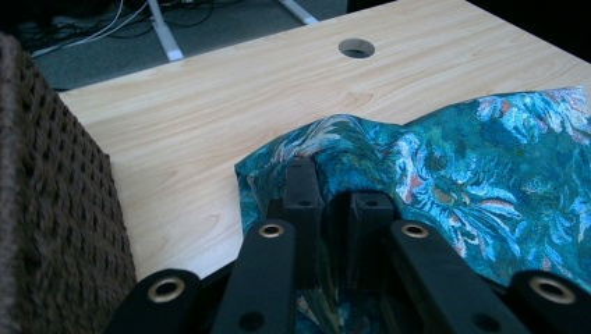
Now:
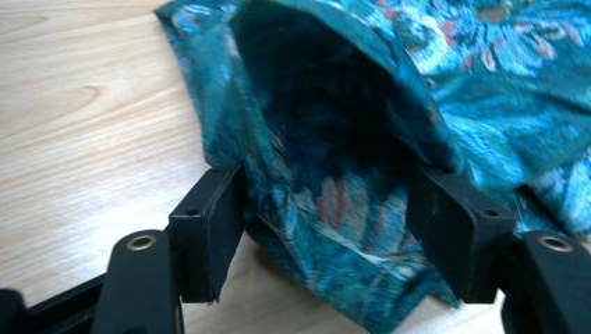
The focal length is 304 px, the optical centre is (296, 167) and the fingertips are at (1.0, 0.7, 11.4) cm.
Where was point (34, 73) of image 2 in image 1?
[180, 210]
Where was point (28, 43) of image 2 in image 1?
[172, 190]
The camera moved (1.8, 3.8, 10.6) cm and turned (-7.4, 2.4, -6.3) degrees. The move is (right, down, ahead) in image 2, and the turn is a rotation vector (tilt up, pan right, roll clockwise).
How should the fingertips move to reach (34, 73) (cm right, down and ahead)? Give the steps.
In image 1: (180, 210)
Lens distortion: small
With the camera's turn undone = (180, 210) rotated by (7.4, -2.4, 6.3) degrees = (164, 157)
Disparity in x = 164 − 34 = 130 px
Pixels from centre = 164 − 296 = -132 px
Depth = (focal length × move right − pixels from centre × move ahead) / disparity = (304 × 1.8 − (-132) × 10.6) / 130 = (547.2 − (-1399.2)) / 130 = 1946.4 / 130 = 15.0 cm
Right of the camera ≈ -13.1 cm
Down from the camera ≈ -4.7 cm
Offset = (right, down, depth) − fingertips = (-13.1, -4.7, 15.0) − (1.0, 0.7, 11.4) = (-14.1, -5.4, 3.6) cm
Would the fingertips close on that exact spot? no
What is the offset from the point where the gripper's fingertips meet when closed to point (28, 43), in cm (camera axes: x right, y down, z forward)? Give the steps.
In image 1: (172, 190)
Lens distortion: small
With the camera's turn undone = (172, 190) rotated by (7.4, -2.4, 6.3) degrees = (157, 136)
Disparity in x = 157 − 28 = 129 px
Pixels from centre = 157 − 296 = -139 px
Depth = (focal length × move right − pixels from centre × move ahead) / disparity = (304 × 1.8 − (-139) × 10.6) / 129 = (547.2 − (-1473.4)) / 129 = 2020.6 / 129 = 15.7 cm
Right of the camera ≈ -14.0 cm
Down from the camera ≈ -6.5 cm
Offset = (right, down, depth) − fingertips = (-14.0, -6.5, 15.7) − (1.0, 0.7, 11.4) = (-15.0, -7.2, 4.3) cm
Would the fingertips close on that exact spot? no
